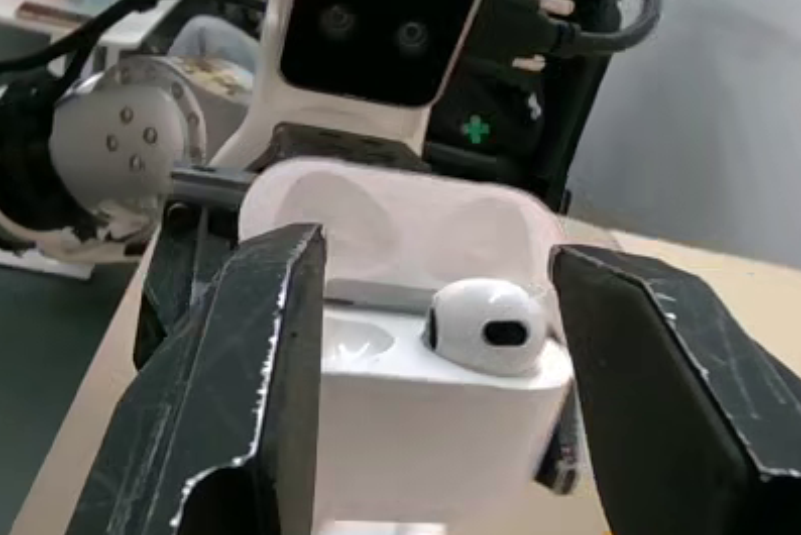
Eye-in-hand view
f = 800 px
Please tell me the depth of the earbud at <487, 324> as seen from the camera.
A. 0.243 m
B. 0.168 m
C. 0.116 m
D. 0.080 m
C.
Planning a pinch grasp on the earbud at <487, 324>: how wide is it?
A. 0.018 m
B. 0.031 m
A.
